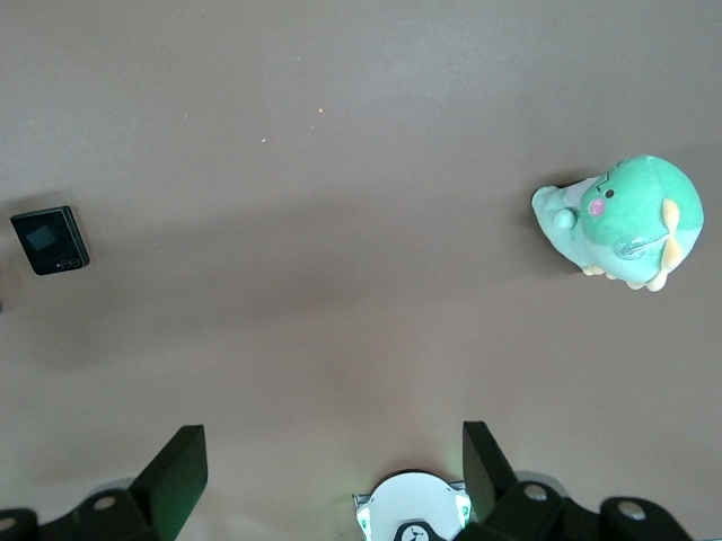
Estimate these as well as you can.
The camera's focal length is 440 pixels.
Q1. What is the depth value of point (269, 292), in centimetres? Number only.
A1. 60.8

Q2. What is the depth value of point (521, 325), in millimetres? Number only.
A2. 621

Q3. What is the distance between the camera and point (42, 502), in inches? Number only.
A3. 28.6

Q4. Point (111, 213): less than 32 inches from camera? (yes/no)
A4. yes

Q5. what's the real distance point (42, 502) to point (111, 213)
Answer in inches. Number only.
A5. 20.8

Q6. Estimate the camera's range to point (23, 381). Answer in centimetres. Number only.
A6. 65.3

